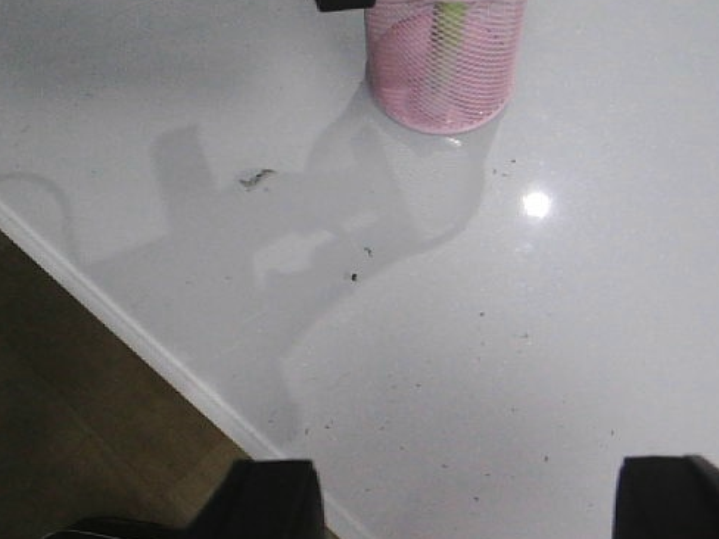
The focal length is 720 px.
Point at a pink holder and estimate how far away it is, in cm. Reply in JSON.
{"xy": [445, 52], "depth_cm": 33.5}
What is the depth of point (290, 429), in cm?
32.6
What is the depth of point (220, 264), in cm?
35.5
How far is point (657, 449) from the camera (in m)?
0.333
